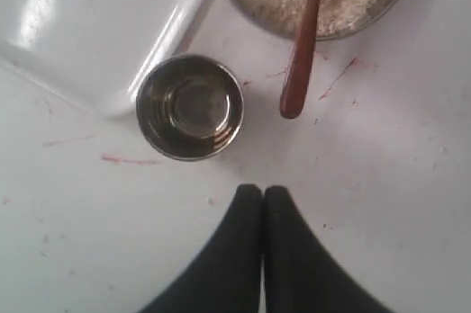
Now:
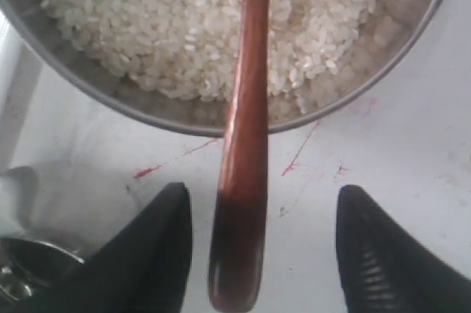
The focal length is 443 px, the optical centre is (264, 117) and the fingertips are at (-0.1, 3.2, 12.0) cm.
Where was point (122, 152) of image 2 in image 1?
[236, 68]
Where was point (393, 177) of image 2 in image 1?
[385, 113]
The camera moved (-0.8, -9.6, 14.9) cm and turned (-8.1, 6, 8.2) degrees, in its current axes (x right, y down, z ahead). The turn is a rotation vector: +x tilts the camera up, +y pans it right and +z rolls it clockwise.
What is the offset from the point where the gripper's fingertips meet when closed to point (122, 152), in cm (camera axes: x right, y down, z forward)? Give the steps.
In image 1: (236, 68)
Lens distortion: small
With the camera's turn undone = (236, 68) rotated by (8.1, -6, -8.2) degrees = (176, 10)
Shift in y = 10 - 152 = -142 px
Pixels from centre = 10 - 117 = -107 px
Depth = (focal length * move down - pixels from centre * move ahead) / shift = (443 * (-9.6) - (-107) * 14.9) / (-142) = (-4252.8 - (-1594.3)) / (-142) = -2658.5 / (-142) = 18.7 cm
Right of the camera = (x - centre x) * depth / focal length = (122 - 264) * 18.7 / 443 = -6.0 cm
Down from the camera = (y - centre y) * depth / focal length = (152 - 117) * 18.7 / 443 = 1.5 cm
From the fingertips = (right, down, depth) - fingertips = (-6.0, 1.5, 18.7) - (-0.1, 3.2, 12.0) = (-5.9, -1.7, 6.7) cm
If I closed now, would that point be between the fingertips? no
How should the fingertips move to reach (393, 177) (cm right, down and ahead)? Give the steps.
In image 1: (385, 113)
Lens distortion: small
With the camera's turn undone = (385, 113) rotated by (8.1, -6, -8.2) degrees = (332, 37)
Shift in y = 37 - 177 = -140 px
Pixels from centre = 37 - 117 = -80 px
Depth = (focal length * move down - pixels from centre * move ahead) / shift = (443 * (-9.6) - (-80) * 14.9) / (-140) = (-4252.8 - (-1192)) / (-140) = -3060.8 / (-140) = 21.9 cm
Right of the camera = (x - centre x) * depth / focal length = (393 - 264) * 21.9 / 443 = 6.4 cm
Down from the camera = (y - centre y) * depth / focal length = (177 - 117) * 21.9 / 443 = 3.0 cm
From the fingertips = (right, down, depth) - fingertips = (6.4, 3.0, 21.9) - (-0.1, 3.2, 12.0) = (6.5, -0.2, 9.9) cm
If I closed now, would that point be between the fingertips? no
